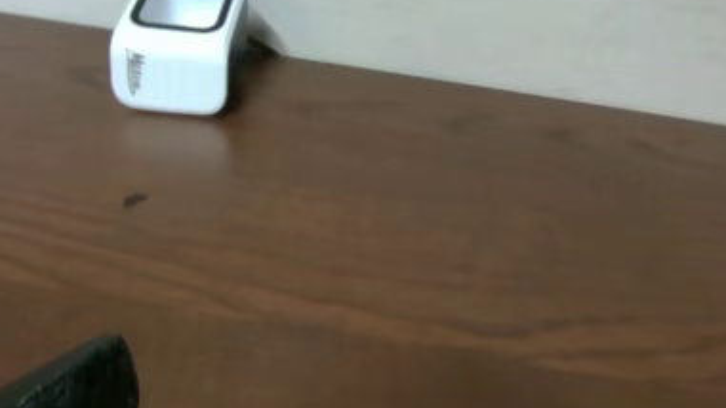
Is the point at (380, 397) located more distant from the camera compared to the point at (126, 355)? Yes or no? yes
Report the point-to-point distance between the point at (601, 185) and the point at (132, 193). Around 33.2 centimeters.
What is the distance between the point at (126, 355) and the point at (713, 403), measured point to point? Around 29.9 centimeters.
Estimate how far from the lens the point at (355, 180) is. I'd say 44.4 centimeters.
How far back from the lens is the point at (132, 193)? 41.5 centimeters.
